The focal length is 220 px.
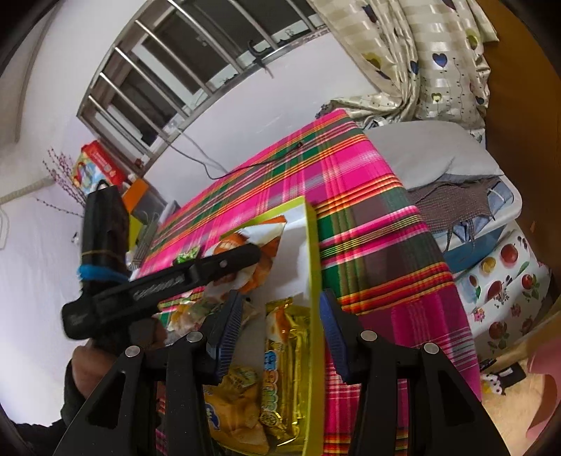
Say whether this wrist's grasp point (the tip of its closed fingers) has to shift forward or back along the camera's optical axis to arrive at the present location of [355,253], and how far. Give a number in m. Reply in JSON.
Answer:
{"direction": "forward", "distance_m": 0.082}

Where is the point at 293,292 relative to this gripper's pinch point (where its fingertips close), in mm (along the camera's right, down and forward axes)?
(13, 21, 97)

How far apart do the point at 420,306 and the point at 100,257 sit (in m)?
0.250

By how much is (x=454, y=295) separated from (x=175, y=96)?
977 mm

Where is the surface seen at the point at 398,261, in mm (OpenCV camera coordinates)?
(109, 21, 177)

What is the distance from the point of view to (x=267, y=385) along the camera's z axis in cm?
15.1

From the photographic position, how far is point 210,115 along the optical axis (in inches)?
26.17

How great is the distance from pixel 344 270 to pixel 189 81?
0.862m

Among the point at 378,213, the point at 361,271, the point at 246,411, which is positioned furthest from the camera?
the point at 378,213

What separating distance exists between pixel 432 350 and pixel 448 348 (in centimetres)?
8.9

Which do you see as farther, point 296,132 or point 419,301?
point 296,132

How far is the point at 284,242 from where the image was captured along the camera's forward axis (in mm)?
281

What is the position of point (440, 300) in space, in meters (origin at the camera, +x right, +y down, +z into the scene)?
(0.129, 0.049, 0.132)

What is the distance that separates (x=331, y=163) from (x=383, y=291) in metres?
0.238

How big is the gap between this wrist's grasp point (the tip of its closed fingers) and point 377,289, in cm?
9.7

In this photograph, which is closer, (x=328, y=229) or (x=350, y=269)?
(x=350, y=269)

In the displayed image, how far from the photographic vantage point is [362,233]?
22.0 centimetres

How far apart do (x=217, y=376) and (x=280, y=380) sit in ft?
0.353

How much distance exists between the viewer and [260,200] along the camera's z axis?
15.60 inches

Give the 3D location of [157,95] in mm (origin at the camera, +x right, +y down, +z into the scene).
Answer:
(-493, -579, 623)

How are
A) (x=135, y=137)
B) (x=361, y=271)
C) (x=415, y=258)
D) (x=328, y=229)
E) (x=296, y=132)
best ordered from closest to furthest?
1. (x=415, y=258)
2. (x=361, y=271)
3. (x=328, y=229)
4. (x=296, y=132)
5. (x=135, y=137)

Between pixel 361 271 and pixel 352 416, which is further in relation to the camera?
pixel 361 271

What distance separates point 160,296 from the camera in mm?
112

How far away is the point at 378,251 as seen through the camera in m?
0.196

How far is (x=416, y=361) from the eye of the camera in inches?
2.40

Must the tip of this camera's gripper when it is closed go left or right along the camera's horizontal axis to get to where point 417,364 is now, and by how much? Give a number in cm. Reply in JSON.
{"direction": "right", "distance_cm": 5.1}

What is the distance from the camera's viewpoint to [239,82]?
1.892 ft
